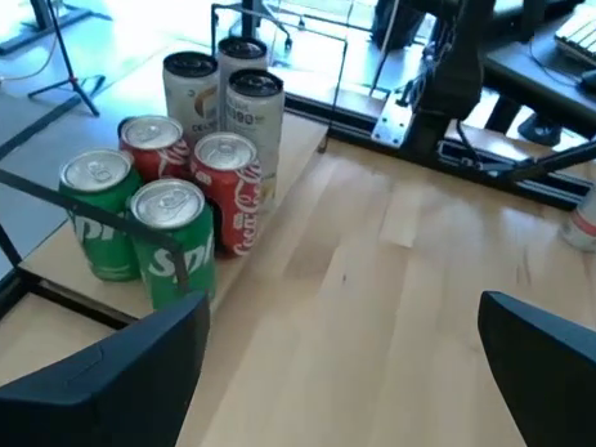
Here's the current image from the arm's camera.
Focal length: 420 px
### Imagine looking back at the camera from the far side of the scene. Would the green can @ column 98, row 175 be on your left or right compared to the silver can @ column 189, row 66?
right

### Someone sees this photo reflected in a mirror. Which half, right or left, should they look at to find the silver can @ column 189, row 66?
right

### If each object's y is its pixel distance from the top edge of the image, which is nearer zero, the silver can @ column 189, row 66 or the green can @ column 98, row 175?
the silver can

